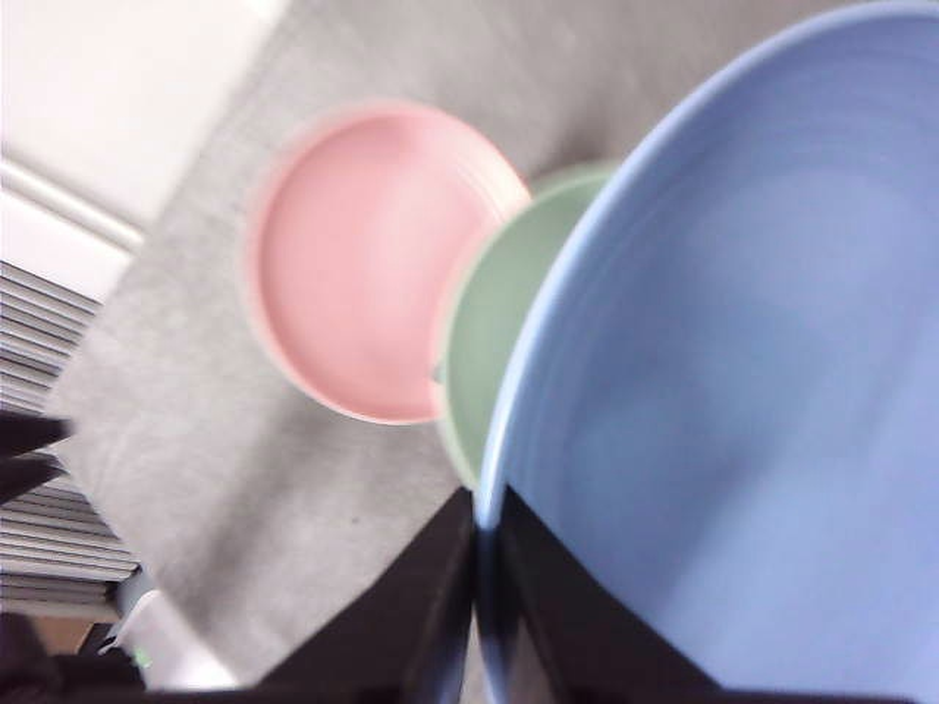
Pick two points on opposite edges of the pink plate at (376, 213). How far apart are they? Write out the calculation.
Real size ≈ 19.8 cm
Edge pixels: (313, 395), (434, 108)
Apparent size = √((434 − 313)² + (395 − 108)²) = 311 px
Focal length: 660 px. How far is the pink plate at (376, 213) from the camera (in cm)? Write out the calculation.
Distance = focal length × real size / apparent size = 660 × 19.8 / 311 = 42.0 cm
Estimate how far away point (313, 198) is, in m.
0.441
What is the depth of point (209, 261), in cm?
69.7
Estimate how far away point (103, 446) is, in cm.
68.0
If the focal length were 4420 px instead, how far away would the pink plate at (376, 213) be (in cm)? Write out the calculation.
Distance = focal length × real size / apparent size = 4420 × 19.8 / 311 = 281.4 cm
